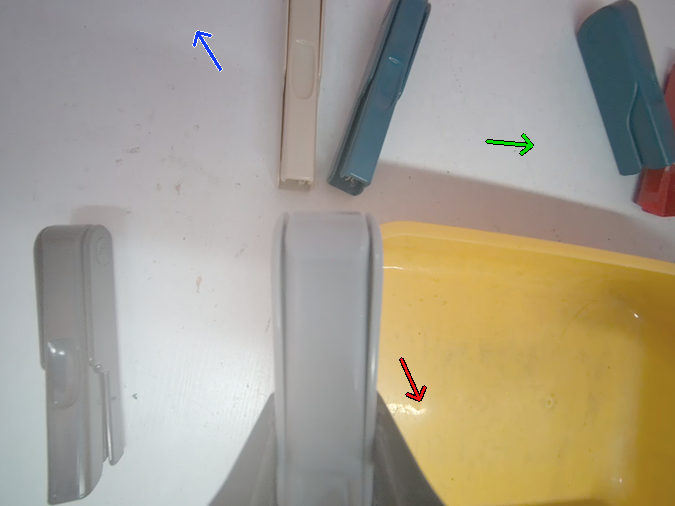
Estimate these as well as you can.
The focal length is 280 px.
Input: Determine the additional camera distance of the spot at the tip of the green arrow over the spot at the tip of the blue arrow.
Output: Around 7.5 centimetres
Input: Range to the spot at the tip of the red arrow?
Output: Around 23.8 centimetres
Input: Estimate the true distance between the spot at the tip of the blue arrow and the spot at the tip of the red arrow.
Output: Around 30.7 centimetres
